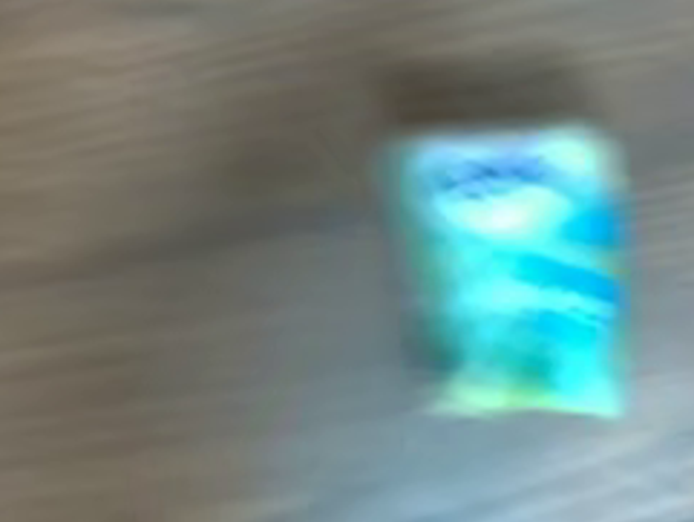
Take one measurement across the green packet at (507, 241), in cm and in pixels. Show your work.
Actual size ≈ 7.1 cm
Endpoints: (505, 132), (512, 414)
Size in pixels = sqrt((512 - 505)^2 + (414 - 132)^2) = 282 px
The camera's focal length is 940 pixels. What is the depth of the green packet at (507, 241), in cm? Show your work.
Depth = focal length * actual size / size in pixels = 940 * 7.1 / 282 = 23.7 cm
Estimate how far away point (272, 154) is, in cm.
25.7
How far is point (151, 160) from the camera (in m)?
0.262
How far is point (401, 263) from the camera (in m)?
0.262
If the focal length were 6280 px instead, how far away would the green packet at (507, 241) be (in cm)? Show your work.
Depth = focal length * actual size / size in pixels = 6280 * 7.1 / 282 = 158.1 cm
